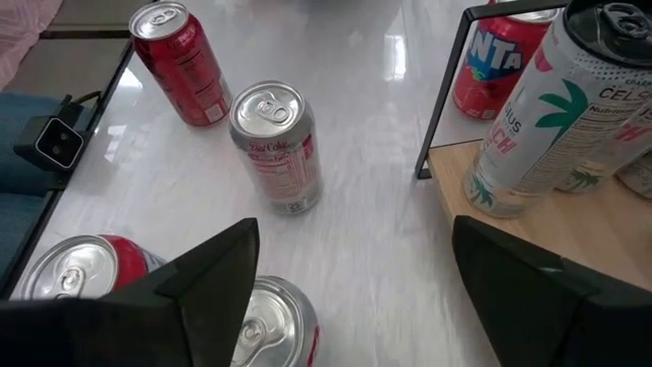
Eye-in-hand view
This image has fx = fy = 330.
- How much jaw opening does the Diet Coke can require in inches? Roughly is fine. Just the number.
= 2
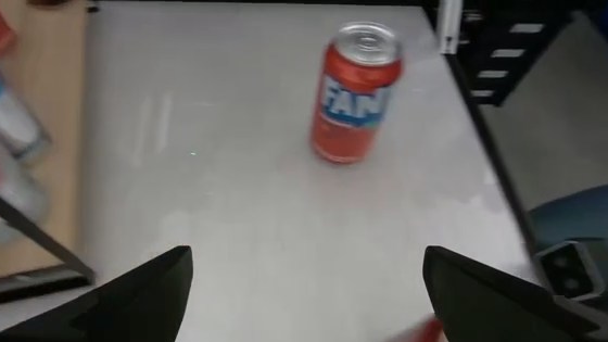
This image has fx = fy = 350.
- How much jaw opening does the Fanta can require in inches? Roughly is fine. Just the number.
= 2
